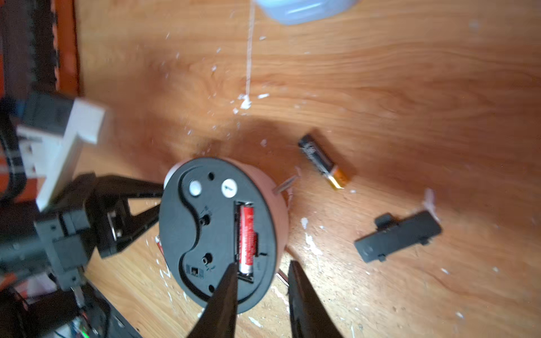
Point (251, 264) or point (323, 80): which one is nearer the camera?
point (251, 264)
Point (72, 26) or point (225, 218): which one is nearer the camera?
point (225, 218)
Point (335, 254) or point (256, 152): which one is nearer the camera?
point (335, 254)
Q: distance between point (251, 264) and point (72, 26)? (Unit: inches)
19.7 inches
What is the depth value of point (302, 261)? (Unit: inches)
6.9 inches
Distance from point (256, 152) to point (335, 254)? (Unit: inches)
4.4 inches
